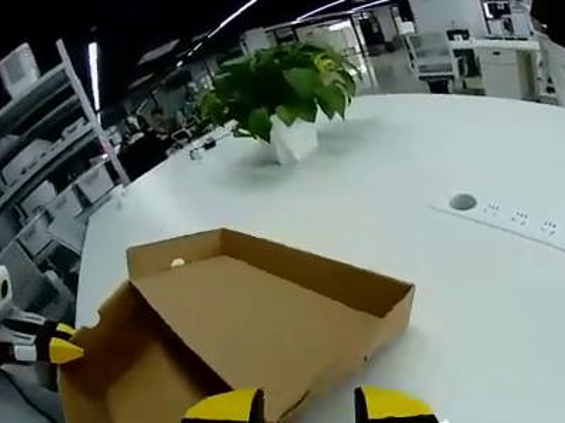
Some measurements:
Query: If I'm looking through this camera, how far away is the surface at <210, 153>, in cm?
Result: 126.3 cm.
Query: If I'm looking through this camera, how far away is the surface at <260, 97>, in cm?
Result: 60.7 cm.
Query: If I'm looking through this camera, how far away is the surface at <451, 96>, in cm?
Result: 82.8 cm.
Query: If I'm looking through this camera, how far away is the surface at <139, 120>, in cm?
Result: 531.7 cm.
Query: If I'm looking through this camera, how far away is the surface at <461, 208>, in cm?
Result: 35.7 cm.
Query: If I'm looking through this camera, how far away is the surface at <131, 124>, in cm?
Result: 525.8 cm.
